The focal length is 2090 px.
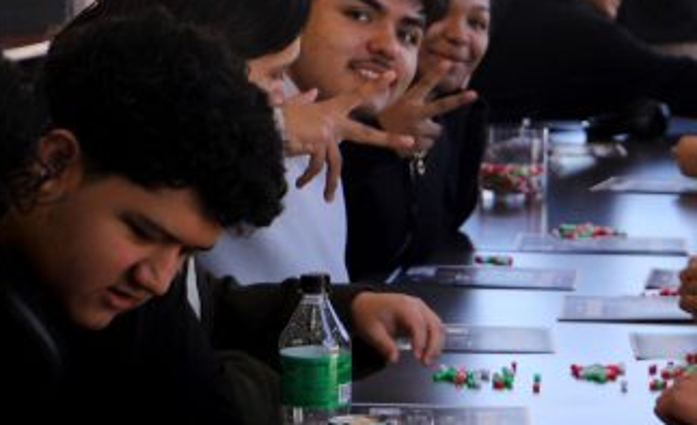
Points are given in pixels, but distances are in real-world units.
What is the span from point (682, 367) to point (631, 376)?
0.07 metres

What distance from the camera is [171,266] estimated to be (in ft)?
6.01

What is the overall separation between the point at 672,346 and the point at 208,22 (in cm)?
78

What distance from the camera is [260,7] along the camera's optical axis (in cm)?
241

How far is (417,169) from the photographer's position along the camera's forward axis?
353 cm

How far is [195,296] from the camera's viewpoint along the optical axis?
238cm

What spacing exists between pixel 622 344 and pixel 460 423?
525mm

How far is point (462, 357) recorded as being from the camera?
266 centimetres

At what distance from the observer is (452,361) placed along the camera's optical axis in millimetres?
2630

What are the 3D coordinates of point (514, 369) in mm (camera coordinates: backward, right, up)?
(-2560, 203, -192)

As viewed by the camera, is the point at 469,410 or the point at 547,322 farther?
the point at 547,322

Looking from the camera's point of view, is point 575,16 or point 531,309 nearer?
point 531,309

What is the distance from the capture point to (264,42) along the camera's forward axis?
7.96ft

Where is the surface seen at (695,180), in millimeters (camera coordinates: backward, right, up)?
(-4600, 766, 71)

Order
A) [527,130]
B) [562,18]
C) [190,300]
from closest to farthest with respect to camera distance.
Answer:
[190,300] → [527,130] → [562,18]

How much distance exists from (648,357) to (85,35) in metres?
1.04

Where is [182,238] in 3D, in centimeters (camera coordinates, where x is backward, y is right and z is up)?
(-182, -14, -2)

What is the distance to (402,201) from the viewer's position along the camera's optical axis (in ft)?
11.3

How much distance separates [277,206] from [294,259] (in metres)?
1.03

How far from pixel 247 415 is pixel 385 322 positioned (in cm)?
43

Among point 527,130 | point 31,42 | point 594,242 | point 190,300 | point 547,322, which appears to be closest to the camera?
point 190,300

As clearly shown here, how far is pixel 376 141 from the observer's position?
2772 mm

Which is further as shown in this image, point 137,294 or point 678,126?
point 678,126
